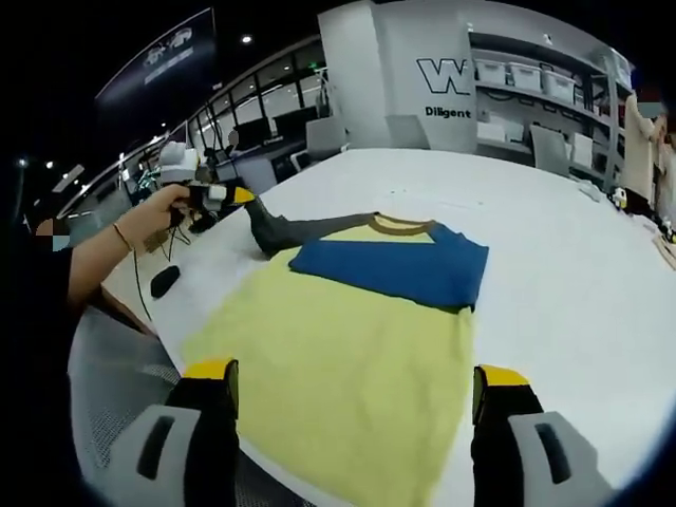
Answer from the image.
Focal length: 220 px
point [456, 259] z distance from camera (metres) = 0.31
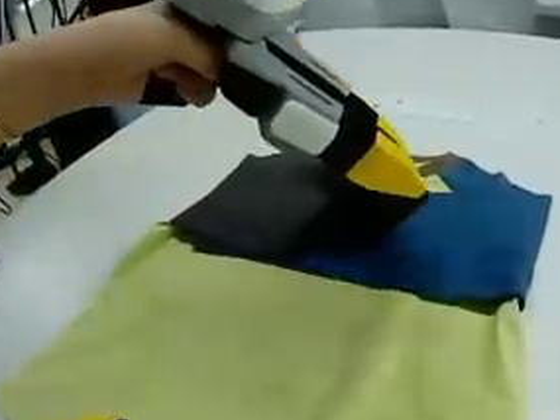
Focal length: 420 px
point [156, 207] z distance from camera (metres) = 0.47
